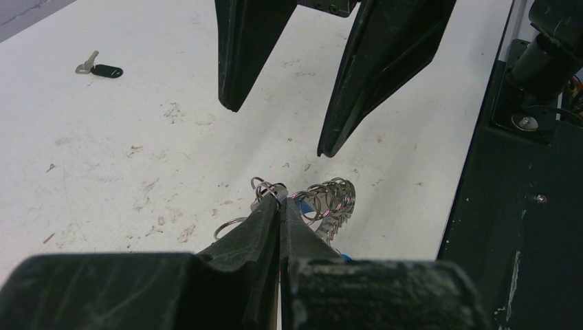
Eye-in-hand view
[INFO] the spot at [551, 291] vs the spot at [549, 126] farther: spot at [549, 126]
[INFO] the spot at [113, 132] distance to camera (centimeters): 37.2
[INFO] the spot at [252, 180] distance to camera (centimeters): 32.7
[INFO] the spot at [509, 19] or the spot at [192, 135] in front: spot at [192, 135]
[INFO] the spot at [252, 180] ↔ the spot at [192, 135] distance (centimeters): 10.5
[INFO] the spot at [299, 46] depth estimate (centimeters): 46.2
